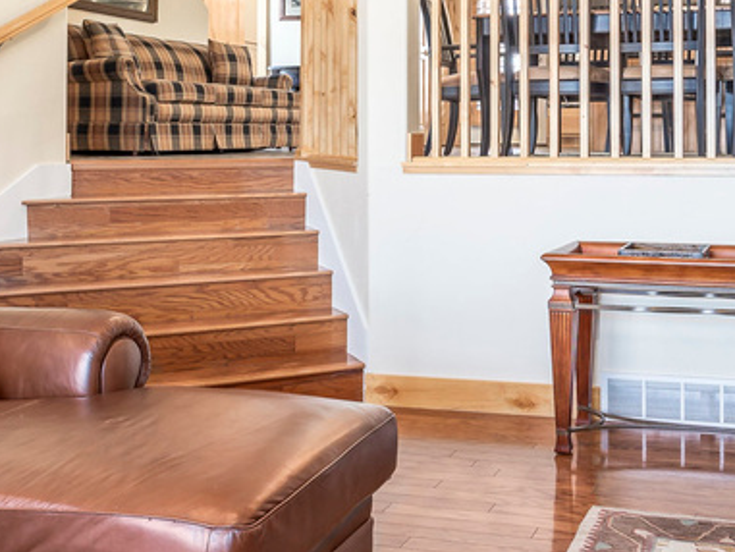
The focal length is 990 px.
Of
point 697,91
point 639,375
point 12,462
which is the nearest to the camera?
point 12,462

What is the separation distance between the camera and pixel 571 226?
3.74m

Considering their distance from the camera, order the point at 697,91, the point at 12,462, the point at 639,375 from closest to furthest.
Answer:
the point at 12,462, the point at 639,375, the point at 697,91

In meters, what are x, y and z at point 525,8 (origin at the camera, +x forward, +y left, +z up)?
(3.75, -0.62, 1.05)

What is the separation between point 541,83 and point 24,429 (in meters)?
2.82

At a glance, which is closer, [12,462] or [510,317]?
[12,462]

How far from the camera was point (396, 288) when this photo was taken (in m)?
4.03

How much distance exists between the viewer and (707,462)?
10.6ft

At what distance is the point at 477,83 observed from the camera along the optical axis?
4.48 m

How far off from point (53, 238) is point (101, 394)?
225cm

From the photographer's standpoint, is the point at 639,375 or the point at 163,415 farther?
the point at 639,375

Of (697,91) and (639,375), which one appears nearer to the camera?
(639,375)

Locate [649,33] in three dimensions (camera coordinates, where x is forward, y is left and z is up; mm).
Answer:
(3572, -1073, 919)

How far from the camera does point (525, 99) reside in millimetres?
3784

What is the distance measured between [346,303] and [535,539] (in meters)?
1.85

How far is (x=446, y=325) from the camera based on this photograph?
3.98 metres

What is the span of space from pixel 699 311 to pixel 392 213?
1.32 meters

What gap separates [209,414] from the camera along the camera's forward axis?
7.13 ft

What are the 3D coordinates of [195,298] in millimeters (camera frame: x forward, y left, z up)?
(4165, 651, -66)

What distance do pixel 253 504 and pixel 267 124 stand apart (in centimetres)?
492

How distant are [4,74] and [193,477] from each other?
3196 millimetres

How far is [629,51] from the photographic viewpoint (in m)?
4.67

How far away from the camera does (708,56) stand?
3525mm
